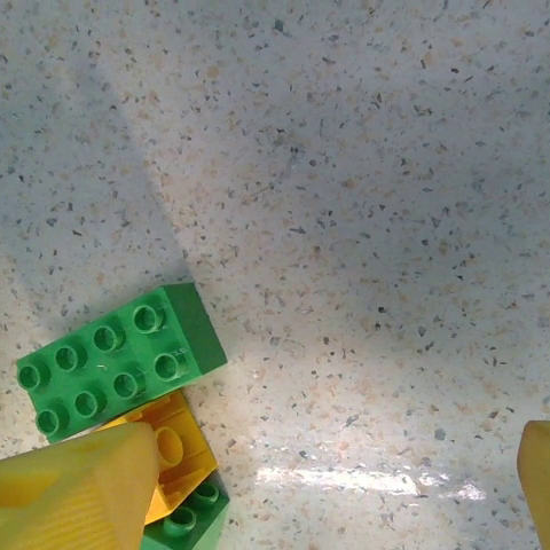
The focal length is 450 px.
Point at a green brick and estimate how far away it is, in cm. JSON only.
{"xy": [143, 350], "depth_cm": 14.2}
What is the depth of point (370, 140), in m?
0.14
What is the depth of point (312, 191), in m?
0.15
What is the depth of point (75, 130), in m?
0.17
